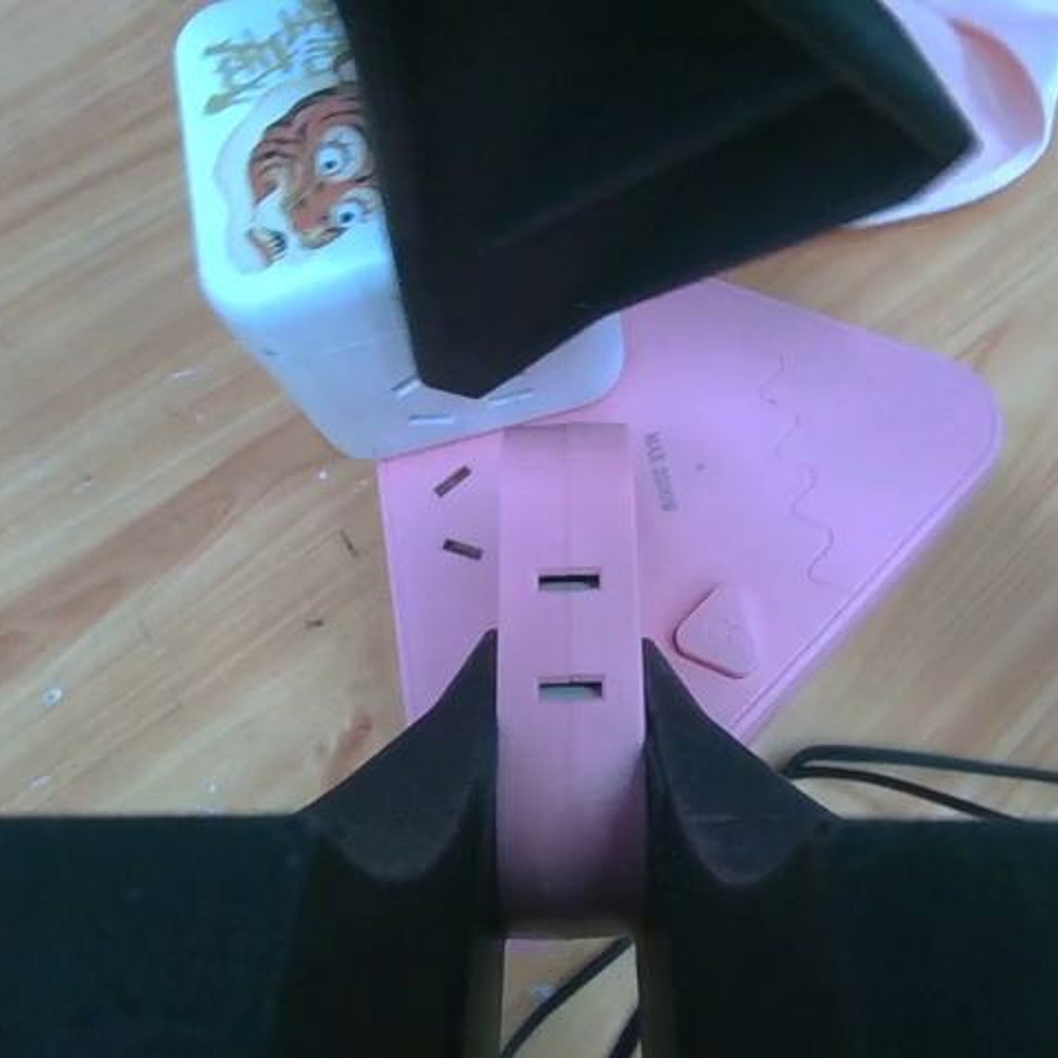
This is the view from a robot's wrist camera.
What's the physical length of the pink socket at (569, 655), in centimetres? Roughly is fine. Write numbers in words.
six centimetres
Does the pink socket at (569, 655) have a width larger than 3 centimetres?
no
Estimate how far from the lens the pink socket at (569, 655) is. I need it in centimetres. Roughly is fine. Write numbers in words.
eleven centimetres
